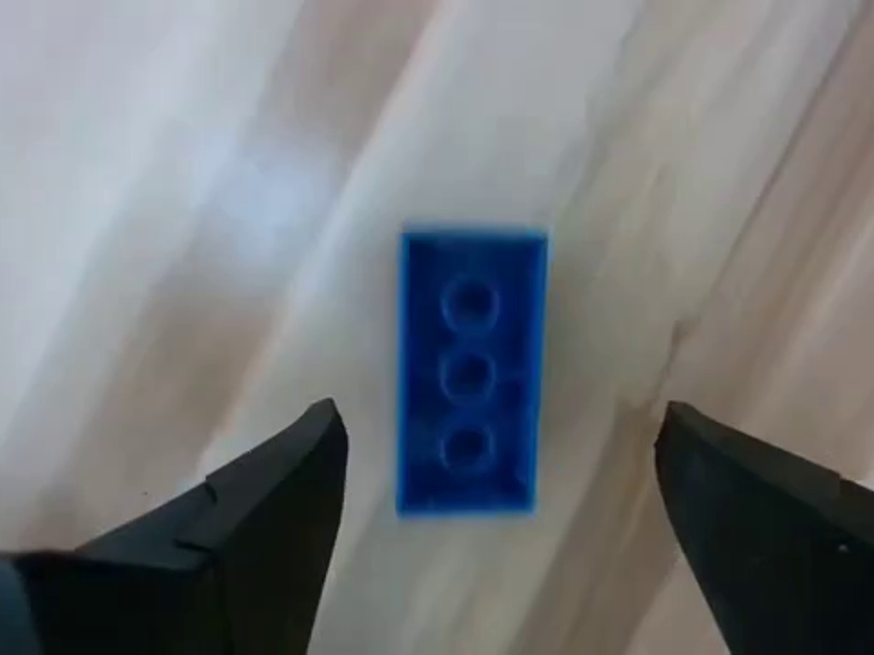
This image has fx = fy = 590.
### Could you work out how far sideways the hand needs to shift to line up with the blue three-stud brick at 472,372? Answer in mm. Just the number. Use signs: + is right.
-4

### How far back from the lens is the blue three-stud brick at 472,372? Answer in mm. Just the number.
133

